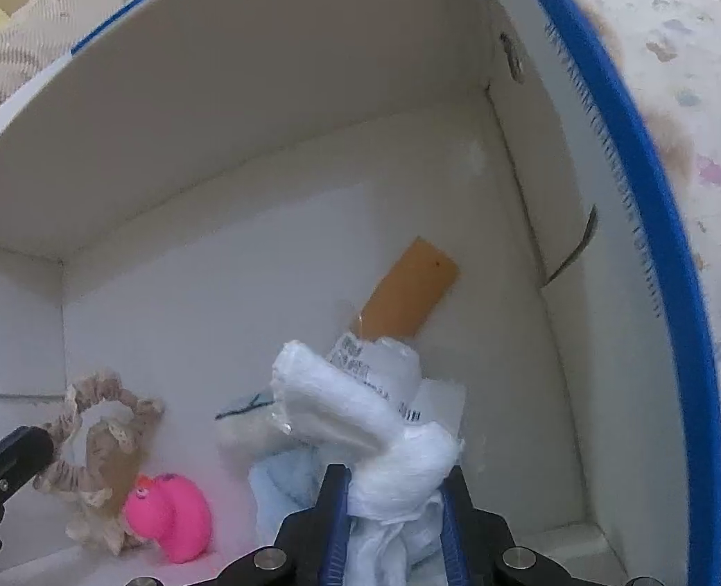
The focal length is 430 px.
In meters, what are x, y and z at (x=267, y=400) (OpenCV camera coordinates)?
(-0.038, 0.042, 0.165)

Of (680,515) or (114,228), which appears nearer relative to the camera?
(680,515)

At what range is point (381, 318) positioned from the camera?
0.18 m

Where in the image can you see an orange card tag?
(409, 295)

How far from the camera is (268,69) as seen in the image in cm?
17.2

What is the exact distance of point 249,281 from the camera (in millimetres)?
221

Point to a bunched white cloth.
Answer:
(344, 391)

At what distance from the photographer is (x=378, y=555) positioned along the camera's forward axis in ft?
0.36

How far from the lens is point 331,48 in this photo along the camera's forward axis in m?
0.17

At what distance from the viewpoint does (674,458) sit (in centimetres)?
5.9

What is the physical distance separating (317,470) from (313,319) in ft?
0.25

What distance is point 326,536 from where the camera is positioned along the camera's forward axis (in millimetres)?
81

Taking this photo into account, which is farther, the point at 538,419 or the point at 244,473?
the point at 244,473

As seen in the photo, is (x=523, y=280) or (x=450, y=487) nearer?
(x=450, y=487)

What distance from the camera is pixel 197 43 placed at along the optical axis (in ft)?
0.48

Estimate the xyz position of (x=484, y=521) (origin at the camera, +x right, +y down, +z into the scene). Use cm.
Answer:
(2.8, 5.1, 8.3)

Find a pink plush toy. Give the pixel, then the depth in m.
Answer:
[174,514], 0.183 m

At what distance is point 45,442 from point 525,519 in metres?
0.23

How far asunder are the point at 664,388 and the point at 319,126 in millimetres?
205

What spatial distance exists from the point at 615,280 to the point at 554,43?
0.188ft

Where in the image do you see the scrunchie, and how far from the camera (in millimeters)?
(136,408), 217 millimeters
